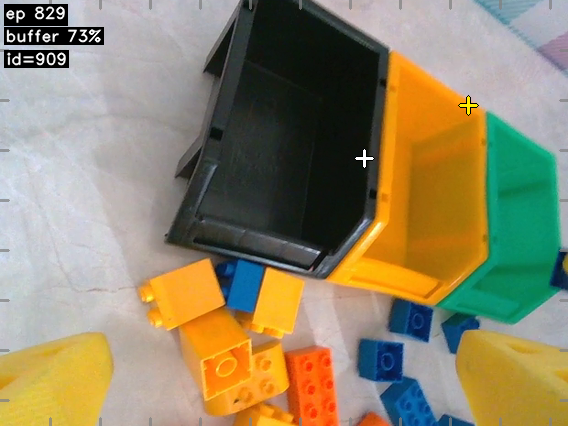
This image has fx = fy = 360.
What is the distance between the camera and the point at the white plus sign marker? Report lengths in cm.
25.2 centimetres
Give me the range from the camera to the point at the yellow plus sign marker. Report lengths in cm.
32.0 centimetres
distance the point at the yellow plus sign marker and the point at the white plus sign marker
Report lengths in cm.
14.0 centimetres
